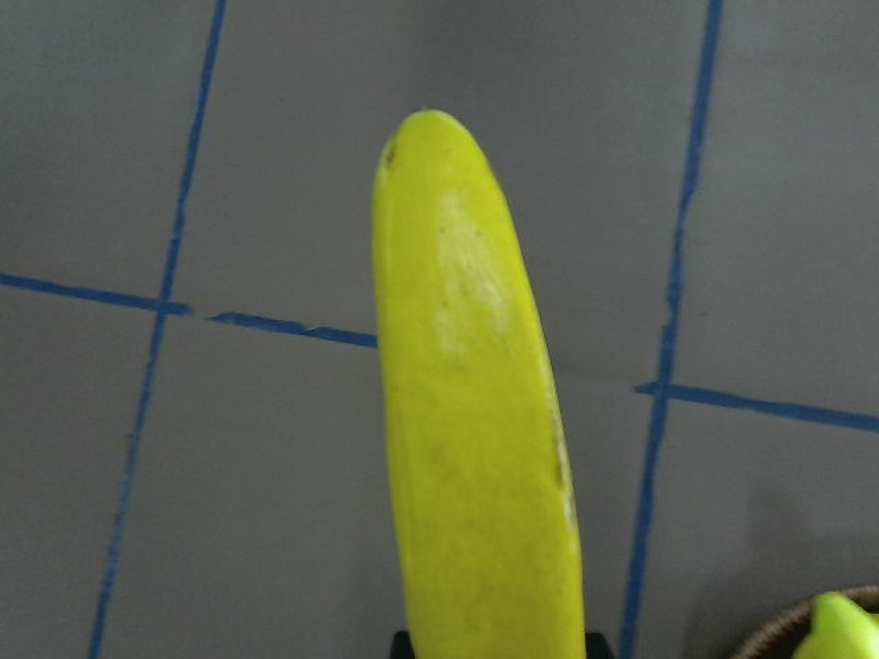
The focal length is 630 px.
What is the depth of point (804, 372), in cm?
42.4
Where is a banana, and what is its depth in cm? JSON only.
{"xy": [477, 453], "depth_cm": 12.2}
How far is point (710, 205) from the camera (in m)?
0.448
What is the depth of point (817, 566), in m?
0.410
